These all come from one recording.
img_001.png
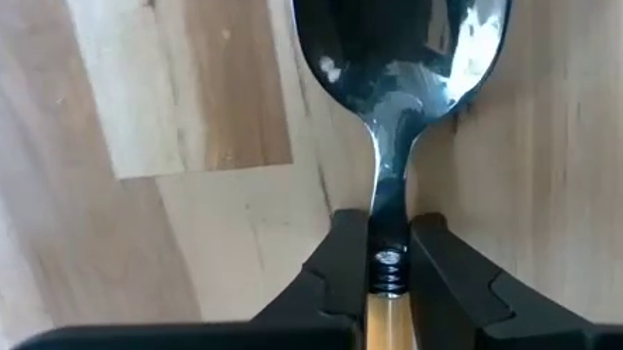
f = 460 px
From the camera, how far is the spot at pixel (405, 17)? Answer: 0.084m
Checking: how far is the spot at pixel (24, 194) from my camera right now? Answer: 0.120m
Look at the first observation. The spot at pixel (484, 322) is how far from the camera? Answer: 0.060m
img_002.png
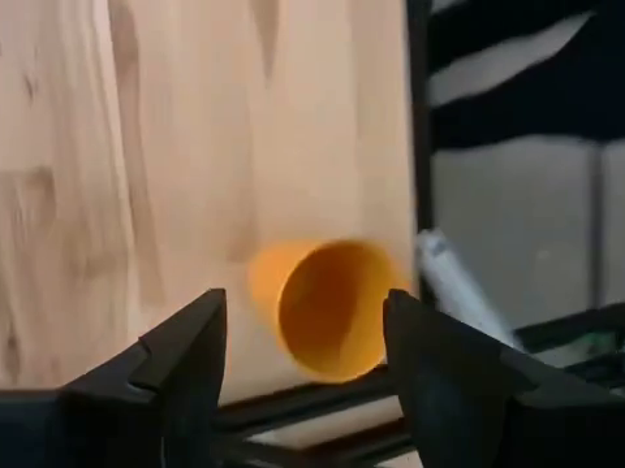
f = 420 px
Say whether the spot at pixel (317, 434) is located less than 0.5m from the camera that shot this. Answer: yes
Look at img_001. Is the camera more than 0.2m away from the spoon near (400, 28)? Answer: no
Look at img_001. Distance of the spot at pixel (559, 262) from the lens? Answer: 0.107m
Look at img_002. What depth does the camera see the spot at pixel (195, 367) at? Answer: 0.073m
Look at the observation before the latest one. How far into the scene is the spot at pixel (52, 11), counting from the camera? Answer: 0.103m
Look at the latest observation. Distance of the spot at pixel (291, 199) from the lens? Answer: 0.328m
